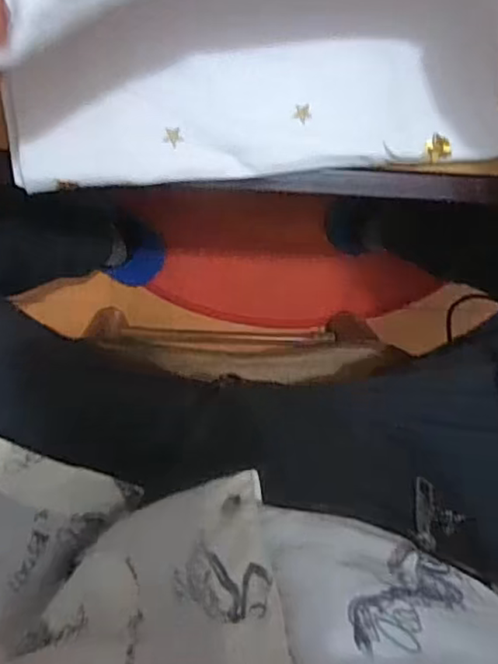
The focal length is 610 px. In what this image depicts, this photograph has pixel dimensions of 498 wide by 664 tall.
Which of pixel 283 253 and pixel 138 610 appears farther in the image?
pixel 283 253

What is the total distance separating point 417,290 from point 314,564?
0.570 metres

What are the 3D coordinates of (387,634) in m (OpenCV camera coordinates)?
(0.052, 0.108, 0.261)

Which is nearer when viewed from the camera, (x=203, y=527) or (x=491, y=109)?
(x=203, y=527)

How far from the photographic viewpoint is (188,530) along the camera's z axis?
33.6 cm

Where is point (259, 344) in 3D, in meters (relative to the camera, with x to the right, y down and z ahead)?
(0.013, 0.006, 0.806)

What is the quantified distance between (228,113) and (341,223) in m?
0.406

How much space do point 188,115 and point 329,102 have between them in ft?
0.341

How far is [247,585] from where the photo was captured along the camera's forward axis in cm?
29.7

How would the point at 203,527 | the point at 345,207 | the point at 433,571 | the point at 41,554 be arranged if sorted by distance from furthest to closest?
the point at 345,207
the point at 41,554
the point at 203,527
the point at 433,571

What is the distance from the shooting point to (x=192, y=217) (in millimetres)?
800

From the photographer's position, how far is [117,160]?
0.414 meters

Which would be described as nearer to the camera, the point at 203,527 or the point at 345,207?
the point at 203,527

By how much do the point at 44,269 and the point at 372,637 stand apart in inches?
18.90

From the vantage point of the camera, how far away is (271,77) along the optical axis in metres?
0.414

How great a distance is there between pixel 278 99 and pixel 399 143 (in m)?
0.094

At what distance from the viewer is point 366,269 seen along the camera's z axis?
0.815m

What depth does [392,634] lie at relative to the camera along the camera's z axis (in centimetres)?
26.0

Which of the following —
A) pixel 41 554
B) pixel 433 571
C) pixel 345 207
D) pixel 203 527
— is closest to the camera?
pixel 433 571

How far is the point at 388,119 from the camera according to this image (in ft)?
1.380

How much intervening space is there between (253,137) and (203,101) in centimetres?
4.4

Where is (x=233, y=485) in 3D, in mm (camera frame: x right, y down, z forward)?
(-8, 74, 341)

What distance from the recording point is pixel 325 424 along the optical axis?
450mm
